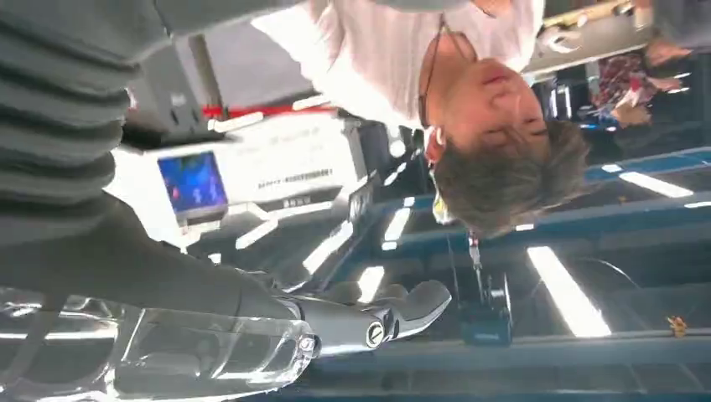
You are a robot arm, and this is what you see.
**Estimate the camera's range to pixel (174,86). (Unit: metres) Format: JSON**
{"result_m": 1.30}

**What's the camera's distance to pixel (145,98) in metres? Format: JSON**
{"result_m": 1.19}

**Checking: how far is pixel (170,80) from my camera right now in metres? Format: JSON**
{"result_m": 1.29}

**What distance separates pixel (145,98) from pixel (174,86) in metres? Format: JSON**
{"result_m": 0.14}

